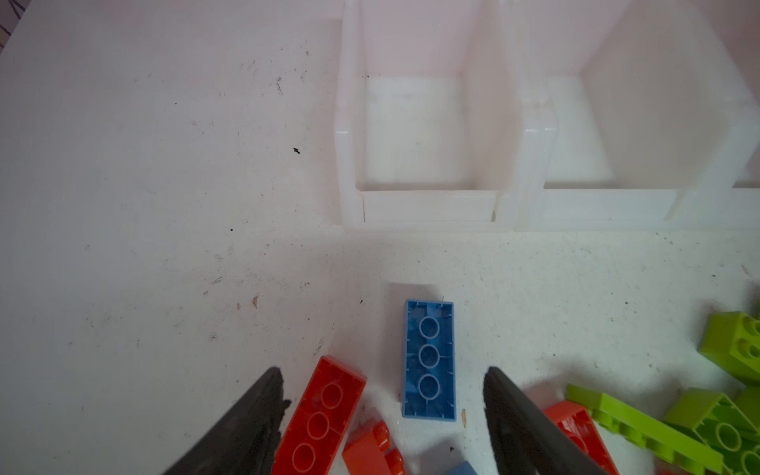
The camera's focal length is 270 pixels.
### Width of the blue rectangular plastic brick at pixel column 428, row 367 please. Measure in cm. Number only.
3.1

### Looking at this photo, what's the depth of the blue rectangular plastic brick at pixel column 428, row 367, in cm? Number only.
16.8

